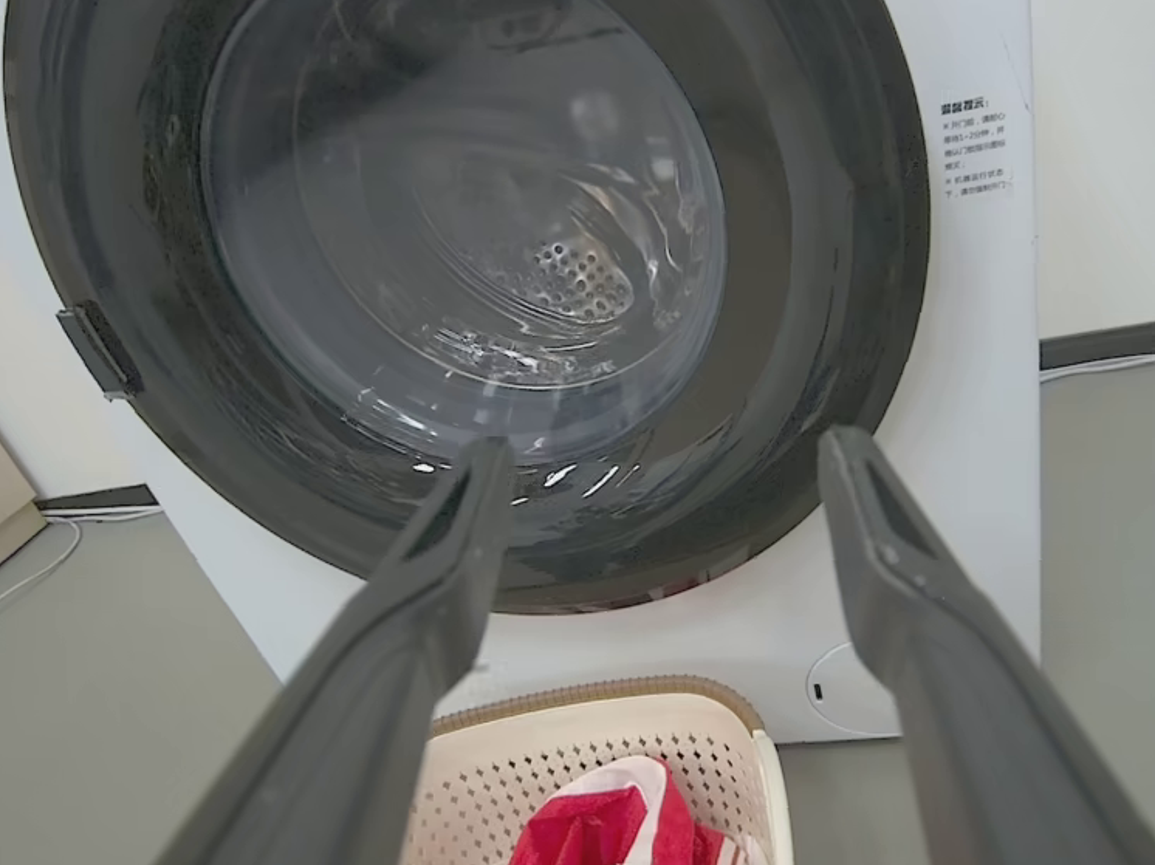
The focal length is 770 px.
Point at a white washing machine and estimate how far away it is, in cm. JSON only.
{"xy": [474, 87], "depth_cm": 42.4}
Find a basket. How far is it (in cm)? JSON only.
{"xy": [514, 748], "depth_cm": 58.3}
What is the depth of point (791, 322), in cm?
40.0
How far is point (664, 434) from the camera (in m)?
0.465
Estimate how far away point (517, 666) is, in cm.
61.8
